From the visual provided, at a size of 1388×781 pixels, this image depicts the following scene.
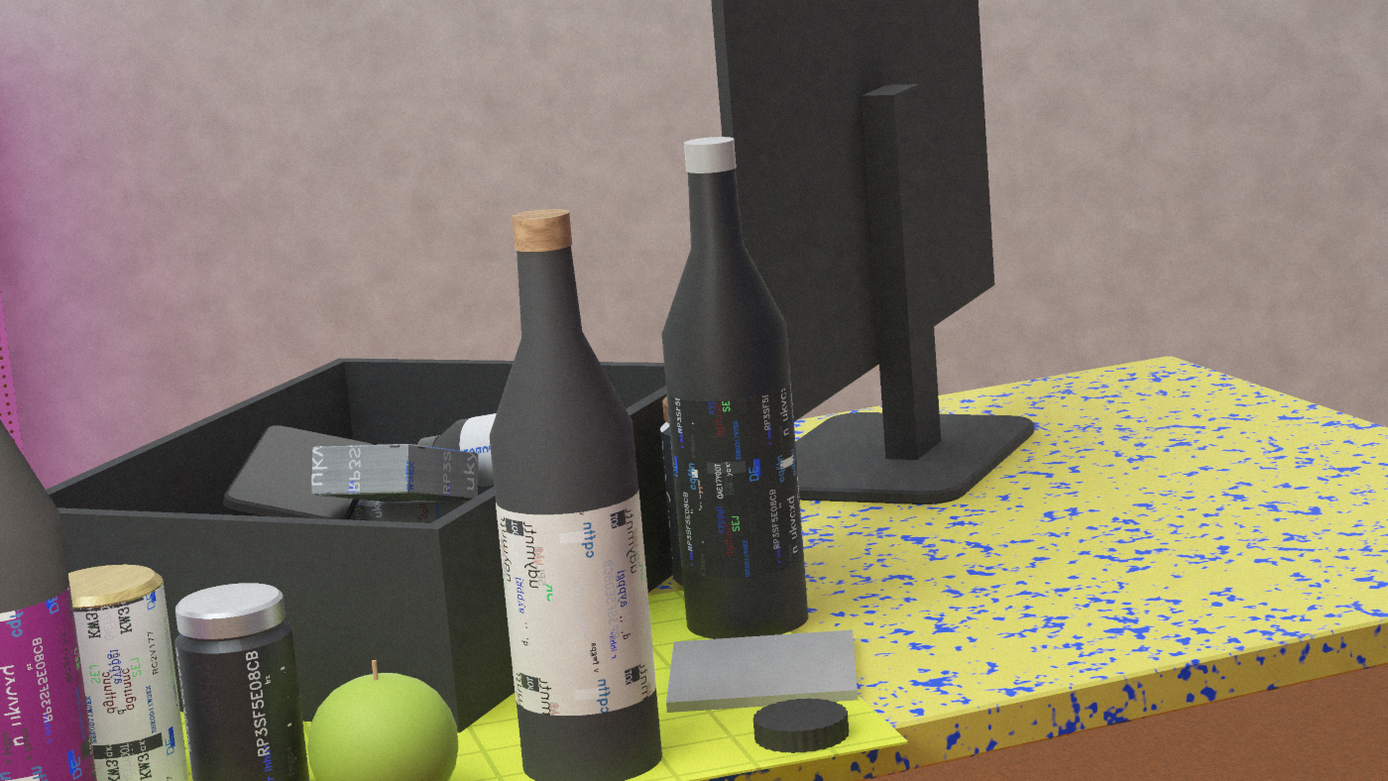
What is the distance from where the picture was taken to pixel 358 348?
4852 mm

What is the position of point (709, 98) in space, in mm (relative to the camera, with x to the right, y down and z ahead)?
(26, -500, 4677)

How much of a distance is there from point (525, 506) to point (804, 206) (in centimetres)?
51.5

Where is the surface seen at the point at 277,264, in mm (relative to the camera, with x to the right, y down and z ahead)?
(-737, -224, 4833)

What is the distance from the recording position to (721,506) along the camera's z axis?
5.397 feet

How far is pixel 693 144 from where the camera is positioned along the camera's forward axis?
1623 millimetres

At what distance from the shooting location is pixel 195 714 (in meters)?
1.42

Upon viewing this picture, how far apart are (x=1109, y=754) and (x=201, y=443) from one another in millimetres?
2441

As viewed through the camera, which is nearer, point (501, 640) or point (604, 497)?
point (604, 497)

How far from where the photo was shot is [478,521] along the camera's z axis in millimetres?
1558

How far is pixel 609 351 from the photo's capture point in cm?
480.2

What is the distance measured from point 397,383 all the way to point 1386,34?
2958 millimetres

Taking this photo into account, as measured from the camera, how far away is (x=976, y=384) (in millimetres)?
4742

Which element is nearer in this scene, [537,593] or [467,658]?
[537,593]

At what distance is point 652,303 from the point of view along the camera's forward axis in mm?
4773

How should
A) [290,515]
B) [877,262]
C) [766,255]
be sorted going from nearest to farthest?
1. [290,515]
2. [766,255]
3. [877,262]

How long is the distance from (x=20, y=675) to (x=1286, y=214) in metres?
3.57
